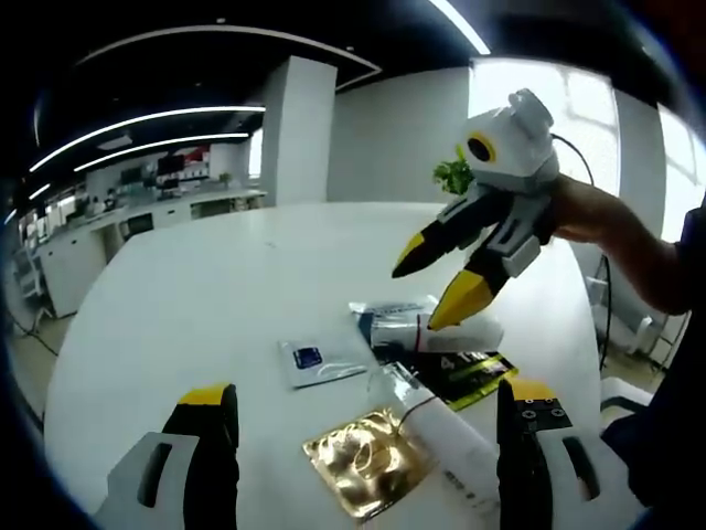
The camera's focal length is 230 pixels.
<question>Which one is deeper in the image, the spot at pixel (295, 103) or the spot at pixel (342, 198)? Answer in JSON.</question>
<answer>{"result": "spot at pixel (342, 198)"}</answer>
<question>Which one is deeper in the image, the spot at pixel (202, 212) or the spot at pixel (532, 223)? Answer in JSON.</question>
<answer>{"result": "spot at pixel (202, 212)"}</answer>
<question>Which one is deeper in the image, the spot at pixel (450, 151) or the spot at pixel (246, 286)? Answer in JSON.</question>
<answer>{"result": "spot at pixel (450, 151)"}</answer>
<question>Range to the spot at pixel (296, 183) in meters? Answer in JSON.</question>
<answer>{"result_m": 2.64}</answer>
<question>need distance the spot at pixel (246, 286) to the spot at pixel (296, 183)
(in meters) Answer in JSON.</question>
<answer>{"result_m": 2.70}</answer>
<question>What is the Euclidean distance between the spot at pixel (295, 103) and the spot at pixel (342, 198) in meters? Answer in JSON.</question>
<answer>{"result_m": 1.61}</answer>
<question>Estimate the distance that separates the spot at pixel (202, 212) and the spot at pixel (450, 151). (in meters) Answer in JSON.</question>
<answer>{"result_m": 2.85}</answer>
